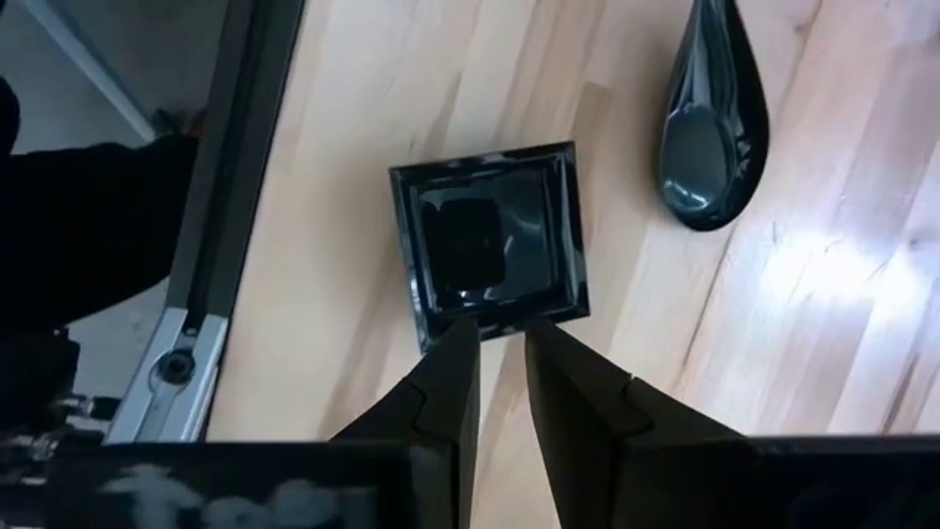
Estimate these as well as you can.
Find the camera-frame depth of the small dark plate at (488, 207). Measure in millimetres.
158 mm

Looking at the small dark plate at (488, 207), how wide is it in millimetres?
60 mm

